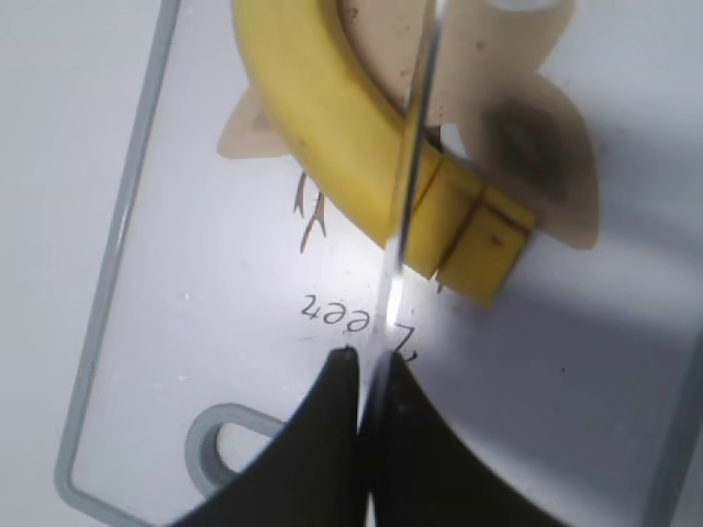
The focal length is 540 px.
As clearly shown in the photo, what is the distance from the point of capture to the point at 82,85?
229 mm

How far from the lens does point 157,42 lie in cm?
21.4

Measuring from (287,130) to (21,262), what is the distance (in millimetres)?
149

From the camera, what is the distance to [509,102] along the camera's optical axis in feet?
0.591

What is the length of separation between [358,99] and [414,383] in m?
0.092

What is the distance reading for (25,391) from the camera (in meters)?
0.240

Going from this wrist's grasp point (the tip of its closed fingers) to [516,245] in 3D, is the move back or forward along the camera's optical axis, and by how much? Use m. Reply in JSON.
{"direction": "forward", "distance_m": 0.036}

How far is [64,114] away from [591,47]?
208 millimetres

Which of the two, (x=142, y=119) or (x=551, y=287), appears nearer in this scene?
(x=551, y=287)

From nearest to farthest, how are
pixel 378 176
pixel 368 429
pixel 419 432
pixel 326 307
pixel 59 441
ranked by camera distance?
pixel 419 432 < pixel 368 429 < pixel 378 176 < pixel 326 307 < pixel 59 441

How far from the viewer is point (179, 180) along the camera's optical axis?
0.212 meters

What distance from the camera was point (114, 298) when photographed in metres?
0.221

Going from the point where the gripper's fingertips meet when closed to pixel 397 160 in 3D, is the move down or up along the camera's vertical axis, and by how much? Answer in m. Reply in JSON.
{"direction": "up", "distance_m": 0.058}

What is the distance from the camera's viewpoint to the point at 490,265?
0.157m

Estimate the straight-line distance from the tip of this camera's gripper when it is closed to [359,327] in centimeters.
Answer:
7.5

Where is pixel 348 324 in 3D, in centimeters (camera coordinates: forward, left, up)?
(19.6, 0.3, -2.9)

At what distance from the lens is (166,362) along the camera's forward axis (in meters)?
0.216

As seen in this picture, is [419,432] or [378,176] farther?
[378,176]

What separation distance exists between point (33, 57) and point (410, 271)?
0.617 feet

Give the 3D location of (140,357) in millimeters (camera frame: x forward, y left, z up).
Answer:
(219, 87, -45)

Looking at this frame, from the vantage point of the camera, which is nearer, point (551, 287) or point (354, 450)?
point (354, 450)

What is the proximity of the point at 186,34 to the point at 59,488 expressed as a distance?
195 mm

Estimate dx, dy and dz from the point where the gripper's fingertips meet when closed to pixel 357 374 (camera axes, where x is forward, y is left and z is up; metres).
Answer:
(-0.015, 0.002, 0.007)

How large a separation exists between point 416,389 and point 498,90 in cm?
12.0

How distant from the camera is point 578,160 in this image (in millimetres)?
175

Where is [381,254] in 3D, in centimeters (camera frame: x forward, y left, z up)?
(19.2, -0.9, -0.3)

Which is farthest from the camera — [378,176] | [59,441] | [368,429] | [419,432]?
[59,441]
